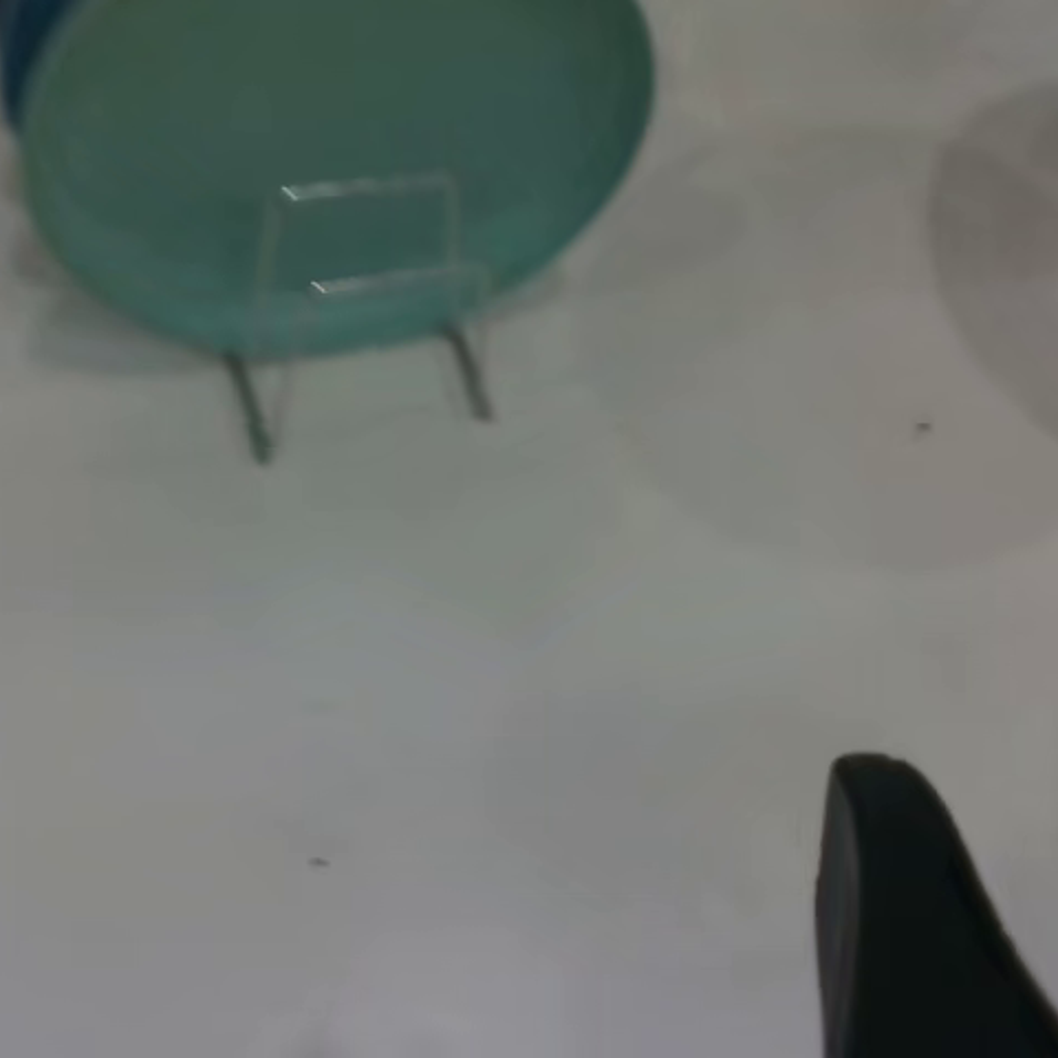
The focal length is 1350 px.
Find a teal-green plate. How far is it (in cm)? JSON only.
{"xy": [173, 111], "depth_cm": 40.5}
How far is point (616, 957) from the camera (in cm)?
44.5
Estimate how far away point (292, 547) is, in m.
0.48
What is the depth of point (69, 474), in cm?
47.7
